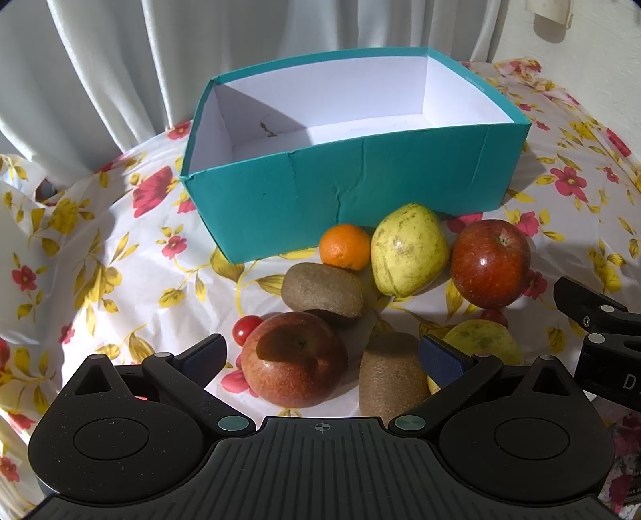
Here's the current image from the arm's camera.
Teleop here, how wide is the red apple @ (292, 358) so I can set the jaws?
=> 6.3 centimeters
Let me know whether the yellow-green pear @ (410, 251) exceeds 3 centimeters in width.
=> yes
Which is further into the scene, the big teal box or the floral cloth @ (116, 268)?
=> the floral cloth
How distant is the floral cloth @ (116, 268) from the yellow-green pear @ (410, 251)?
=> 30.8 centimeters
